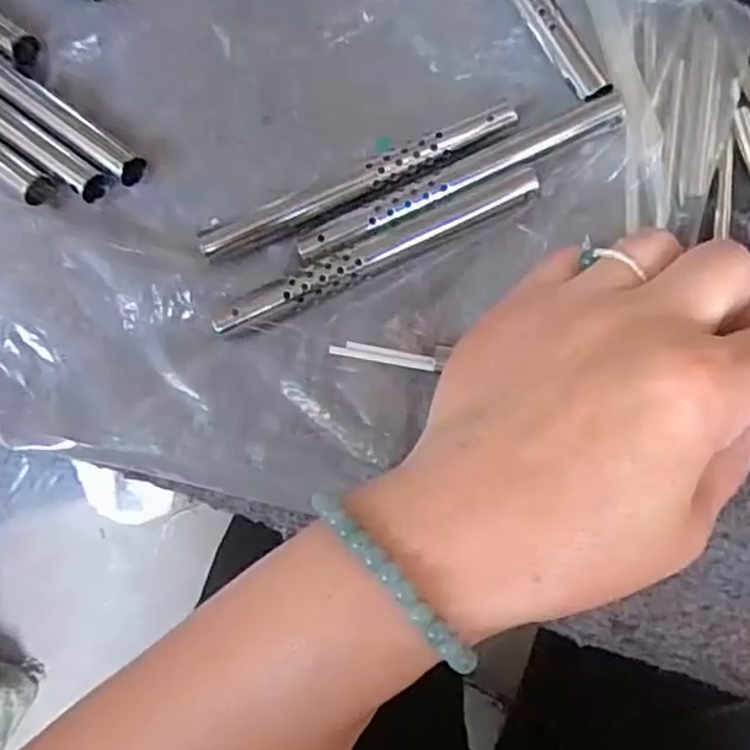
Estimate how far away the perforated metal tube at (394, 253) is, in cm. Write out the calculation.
Opposite edges: (214, 331), (538, 177)
True size ≈ 11.2 cm
Size in the image = √((538 - 214)² + (331 - 177)²) = 359 px
Focal length ≈ 700 px
Depth = focal length · true size / size in the image = 700 · 11.2 / 359 = 21.8 cm
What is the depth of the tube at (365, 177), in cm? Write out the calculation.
Opposite edges: (201, 251), (518, 113)
True size ≈ 11.3 cm
Size in the image = √((518 - 201)² + (251 - 113)²) = 346 px
Depth = focal length · true size / size in the image = 700 · 11.3 / 346 = 22.9 cm
